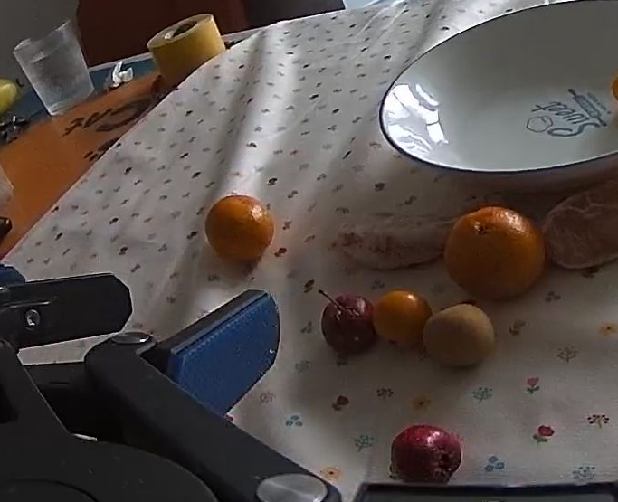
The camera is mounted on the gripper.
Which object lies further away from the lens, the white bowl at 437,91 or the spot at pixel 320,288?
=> the white bowl at 437,91
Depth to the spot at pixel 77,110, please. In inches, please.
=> 31.1 in
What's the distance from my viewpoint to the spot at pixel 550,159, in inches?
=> 13.7 in
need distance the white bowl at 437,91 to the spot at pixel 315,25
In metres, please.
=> 0.324 m
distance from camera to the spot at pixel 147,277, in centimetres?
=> 42.2 cm
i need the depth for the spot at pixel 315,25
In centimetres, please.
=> 70.2 cm
